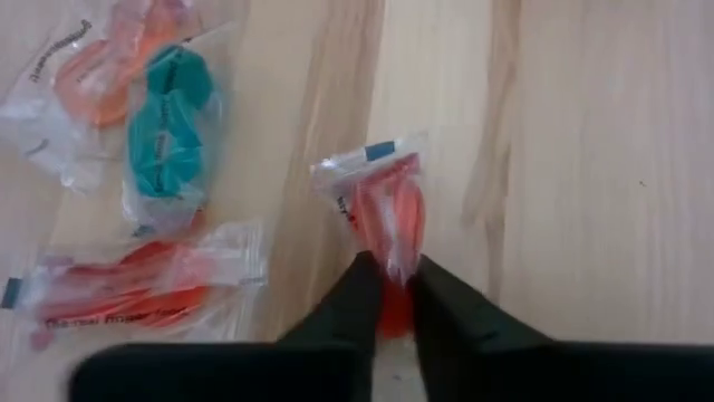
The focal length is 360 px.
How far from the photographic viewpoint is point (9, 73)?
0.364 feet

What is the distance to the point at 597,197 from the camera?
0.358ft

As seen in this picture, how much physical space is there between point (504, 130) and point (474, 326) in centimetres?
7.0

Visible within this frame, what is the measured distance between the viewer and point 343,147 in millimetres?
110

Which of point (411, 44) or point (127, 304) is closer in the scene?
point (127, 304)

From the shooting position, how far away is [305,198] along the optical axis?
0.345 ft

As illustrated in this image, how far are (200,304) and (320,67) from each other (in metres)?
0.078

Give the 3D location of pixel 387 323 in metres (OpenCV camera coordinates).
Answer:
(0.007, 0.032, 0.096)

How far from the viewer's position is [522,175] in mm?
110

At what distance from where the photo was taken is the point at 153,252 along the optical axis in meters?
0.098

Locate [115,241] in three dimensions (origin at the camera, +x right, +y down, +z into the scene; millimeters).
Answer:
(-68, 10, 99)

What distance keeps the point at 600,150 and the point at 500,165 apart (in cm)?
3.3

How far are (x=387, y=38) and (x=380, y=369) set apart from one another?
0.100 m

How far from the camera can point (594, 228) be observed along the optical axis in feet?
0.354

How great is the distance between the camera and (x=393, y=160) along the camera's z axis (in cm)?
10.5

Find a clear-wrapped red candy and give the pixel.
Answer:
(391, 212)
